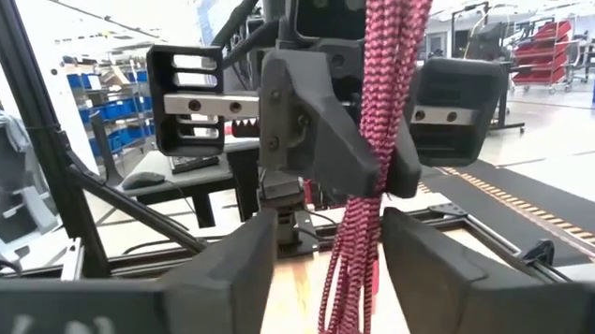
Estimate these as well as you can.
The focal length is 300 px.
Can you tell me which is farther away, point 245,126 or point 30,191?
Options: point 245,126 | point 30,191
point 30,191

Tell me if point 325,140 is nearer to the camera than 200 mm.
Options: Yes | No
Yes

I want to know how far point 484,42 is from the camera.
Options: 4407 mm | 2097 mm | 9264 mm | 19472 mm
4407 mm

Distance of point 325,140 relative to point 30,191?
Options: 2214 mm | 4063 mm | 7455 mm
2214 mm

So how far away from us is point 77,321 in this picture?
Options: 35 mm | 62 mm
35 mm

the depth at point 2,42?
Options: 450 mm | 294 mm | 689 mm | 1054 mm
450 mm

